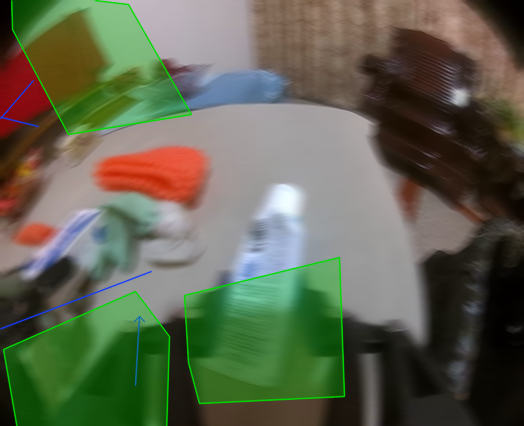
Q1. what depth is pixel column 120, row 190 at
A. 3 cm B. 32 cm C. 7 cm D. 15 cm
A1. D

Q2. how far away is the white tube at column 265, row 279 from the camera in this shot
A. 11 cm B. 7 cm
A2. A

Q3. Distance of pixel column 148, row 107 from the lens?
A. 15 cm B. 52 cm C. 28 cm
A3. B

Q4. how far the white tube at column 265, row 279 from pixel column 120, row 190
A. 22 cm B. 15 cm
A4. B

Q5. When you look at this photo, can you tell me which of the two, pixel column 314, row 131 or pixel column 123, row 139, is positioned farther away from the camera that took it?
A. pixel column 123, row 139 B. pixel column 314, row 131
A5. A

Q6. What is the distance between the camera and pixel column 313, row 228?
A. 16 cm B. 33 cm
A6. A

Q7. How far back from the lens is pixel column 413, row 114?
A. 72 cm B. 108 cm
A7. A

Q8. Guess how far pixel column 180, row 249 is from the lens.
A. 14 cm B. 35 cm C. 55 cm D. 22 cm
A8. A

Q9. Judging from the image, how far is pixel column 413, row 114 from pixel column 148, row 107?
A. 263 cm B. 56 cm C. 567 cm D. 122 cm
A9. D

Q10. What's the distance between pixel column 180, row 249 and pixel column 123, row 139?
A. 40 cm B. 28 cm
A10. A

